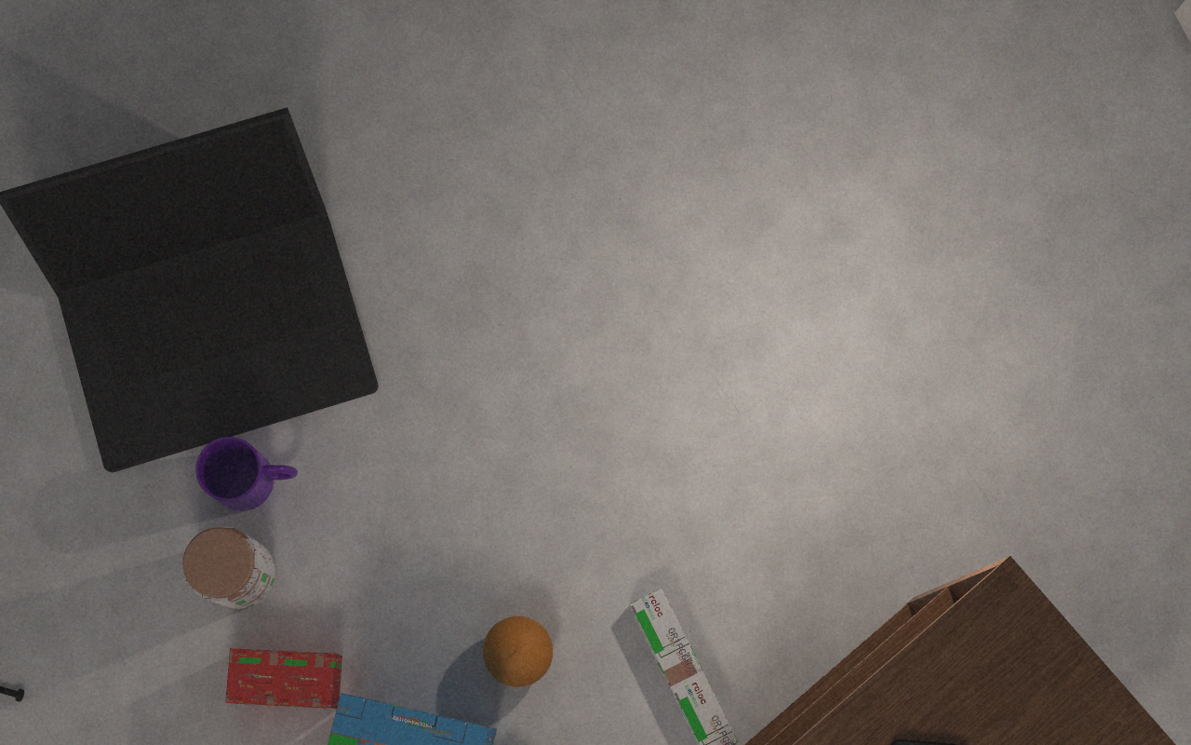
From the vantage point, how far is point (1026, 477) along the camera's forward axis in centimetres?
248.7

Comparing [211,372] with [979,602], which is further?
[211,372]

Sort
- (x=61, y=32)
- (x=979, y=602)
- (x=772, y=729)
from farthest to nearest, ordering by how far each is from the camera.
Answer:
(x=61, y=32), (x=772, y=729), (x=979, y=602)

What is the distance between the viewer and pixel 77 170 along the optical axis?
233.1cm

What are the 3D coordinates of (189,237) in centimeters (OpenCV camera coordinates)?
(-50.2, -16.6, 248.4)

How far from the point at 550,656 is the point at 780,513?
13.26 inches

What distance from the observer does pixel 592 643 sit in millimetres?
2447

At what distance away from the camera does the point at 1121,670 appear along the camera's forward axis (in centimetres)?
244.5

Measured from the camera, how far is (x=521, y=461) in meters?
2.486

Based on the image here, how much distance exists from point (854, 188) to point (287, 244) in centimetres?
71.9

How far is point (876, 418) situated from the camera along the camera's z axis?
249.9 cm

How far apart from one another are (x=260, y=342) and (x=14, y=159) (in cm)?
39.9

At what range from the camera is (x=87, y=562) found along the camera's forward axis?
2.460 m

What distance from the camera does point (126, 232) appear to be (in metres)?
2.440

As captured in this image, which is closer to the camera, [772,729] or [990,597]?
[990,597]

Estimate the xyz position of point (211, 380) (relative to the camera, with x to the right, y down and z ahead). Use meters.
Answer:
(-0.475, 0.010, 2.490)

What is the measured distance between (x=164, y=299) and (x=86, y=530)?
0.300 meters
